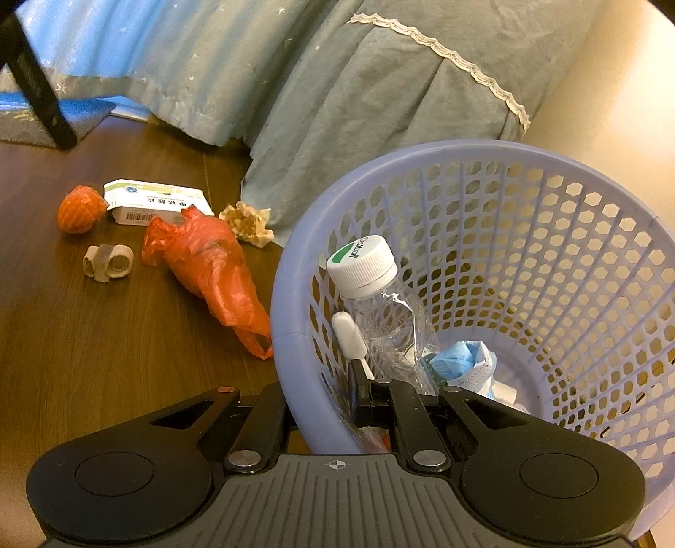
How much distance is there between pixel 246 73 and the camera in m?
0.499

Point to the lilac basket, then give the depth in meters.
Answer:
(506, 157), 0.177 meters

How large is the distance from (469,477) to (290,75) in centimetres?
67.5

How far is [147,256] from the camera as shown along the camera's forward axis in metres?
0.264

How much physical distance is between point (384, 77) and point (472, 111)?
5.07 inches

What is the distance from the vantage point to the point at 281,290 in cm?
11.5

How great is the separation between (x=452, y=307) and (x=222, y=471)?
23.6 cm

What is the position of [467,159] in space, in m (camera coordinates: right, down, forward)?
(0.086, -0.087, 0.184)

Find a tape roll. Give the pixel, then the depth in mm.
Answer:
(107, 260), 215 mm

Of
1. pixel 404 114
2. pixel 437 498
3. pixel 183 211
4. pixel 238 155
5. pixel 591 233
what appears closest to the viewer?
pixel 437 498

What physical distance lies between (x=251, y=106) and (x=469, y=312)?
0.636 metres

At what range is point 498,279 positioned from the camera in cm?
23.5

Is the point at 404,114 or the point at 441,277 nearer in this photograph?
the point at 441,277

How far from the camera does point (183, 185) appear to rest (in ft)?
1.426

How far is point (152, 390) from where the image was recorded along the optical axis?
0.607 ft

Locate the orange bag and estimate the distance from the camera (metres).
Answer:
(210, 260), 0.240 metres

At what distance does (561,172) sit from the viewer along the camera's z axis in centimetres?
15.8

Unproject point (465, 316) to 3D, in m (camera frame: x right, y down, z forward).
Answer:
(0.112, 0.023, 0.261)

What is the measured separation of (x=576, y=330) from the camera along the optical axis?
20.0cm

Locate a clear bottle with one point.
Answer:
(371, 295)

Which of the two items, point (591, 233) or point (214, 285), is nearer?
point (591, 233)

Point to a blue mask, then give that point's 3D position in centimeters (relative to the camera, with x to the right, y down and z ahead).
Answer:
(464, 361), at (7.0, 3.9, 16.2)
